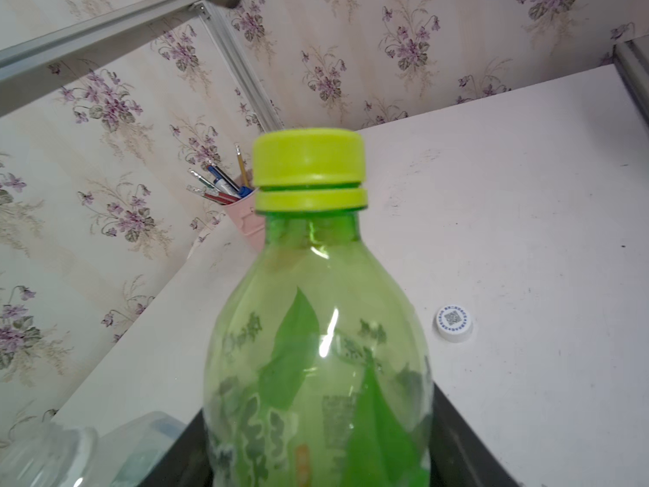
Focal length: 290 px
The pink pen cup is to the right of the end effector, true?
nope

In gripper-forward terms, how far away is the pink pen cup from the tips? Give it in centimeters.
30.3 cm

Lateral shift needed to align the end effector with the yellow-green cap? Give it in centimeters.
left: 0.6 cm

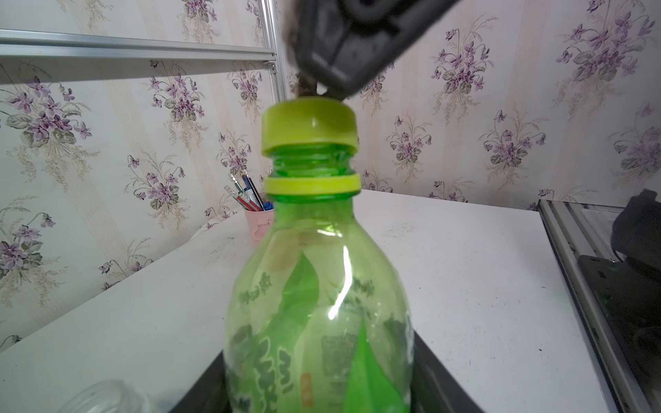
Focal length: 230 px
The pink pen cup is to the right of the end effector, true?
nope

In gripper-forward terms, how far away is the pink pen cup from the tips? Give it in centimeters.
27.9 cm

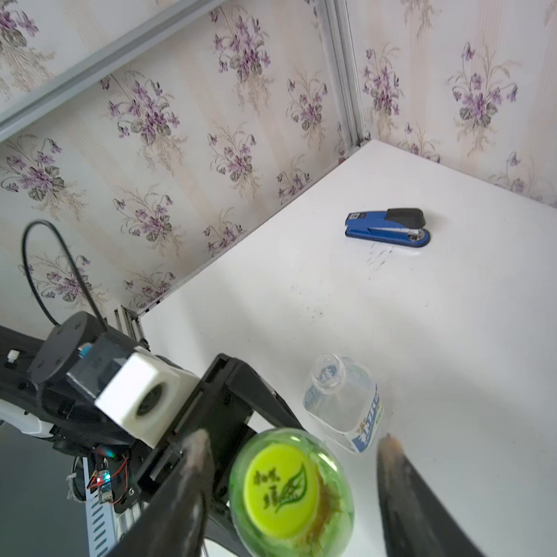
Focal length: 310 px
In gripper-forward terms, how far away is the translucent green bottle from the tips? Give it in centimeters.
0.9 cm

